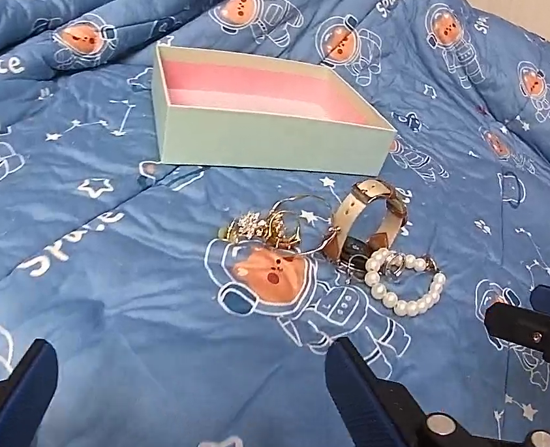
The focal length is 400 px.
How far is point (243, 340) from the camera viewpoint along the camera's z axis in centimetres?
18.4

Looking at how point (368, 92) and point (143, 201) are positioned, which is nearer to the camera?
point (143, 201)

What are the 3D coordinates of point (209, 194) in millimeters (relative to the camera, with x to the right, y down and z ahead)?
(-44, -20, 270)

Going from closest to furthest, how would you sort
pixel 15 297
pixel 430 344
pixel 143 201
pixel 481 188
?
pixel 15 297, pixel 430 344, pixel 143 201, pixel 481 188

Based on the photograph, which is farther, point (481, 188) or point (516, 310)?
point (481, 188)

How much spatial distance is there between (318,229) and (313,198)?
0.121ft

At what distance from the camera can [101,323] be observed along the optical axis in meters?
0.166

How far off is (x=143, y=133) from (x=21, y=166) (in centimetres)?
11.0

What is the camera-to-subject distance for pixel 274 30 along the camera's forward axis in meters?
0.463

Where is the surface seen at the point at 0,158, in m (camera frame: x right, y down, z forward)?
(-0.183, -0.046, 0.223)

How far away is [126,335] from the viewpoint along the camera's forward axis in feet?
0.542

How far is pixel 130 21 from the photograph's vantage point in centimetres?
38.3

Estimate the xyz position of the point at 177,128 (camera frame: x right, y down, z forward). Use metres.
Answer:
(-0.067, -0.068, 0.271)

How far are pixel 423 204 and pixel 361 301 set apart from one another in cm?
15.7

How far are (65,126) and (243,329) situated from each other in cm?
22.0

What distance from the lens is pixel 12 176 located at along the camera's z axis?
21.6 cm

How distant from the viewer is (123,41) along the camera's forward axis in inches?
15.26

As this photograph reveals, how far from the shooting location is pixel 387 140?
33.7 centimetres

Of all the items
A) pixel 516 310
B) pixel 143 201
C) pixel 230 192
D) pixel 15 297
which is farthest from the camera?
pixel 230 192

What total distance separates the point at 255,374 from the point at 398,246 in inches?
6.51

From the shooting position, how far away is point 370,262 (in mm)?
249

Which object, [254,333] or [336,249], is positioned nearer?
[254,333]

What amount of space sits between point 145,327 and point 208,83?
0.302 m
